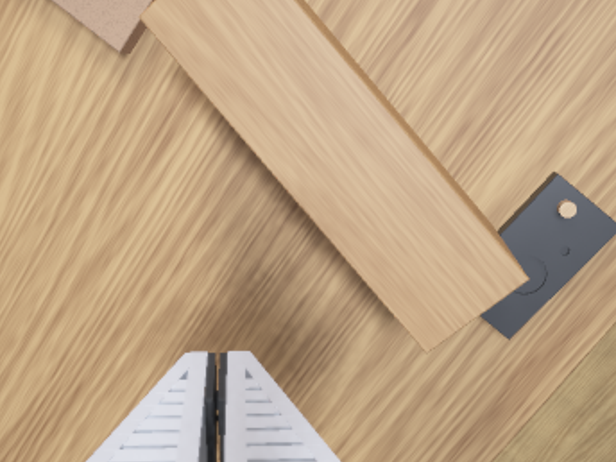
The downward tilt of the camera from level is 78°.
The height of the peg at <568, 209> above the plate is 0.9 centimeters.
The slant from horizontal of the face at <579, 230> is 0°.
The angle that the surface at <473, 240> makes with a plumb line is 90°.
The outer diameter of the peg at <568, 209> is 1.1 centimeters.
